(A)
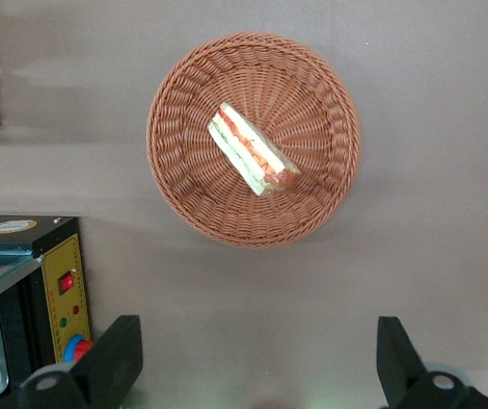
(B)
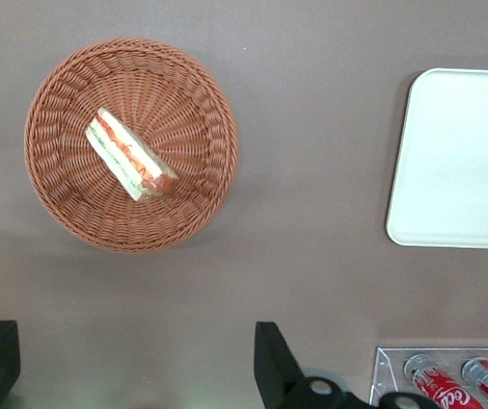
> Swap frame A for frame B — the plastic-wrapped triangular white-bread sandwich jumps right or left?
Left
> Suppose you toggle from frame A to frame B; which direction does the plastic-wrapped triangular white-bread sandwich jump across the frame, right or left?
Left
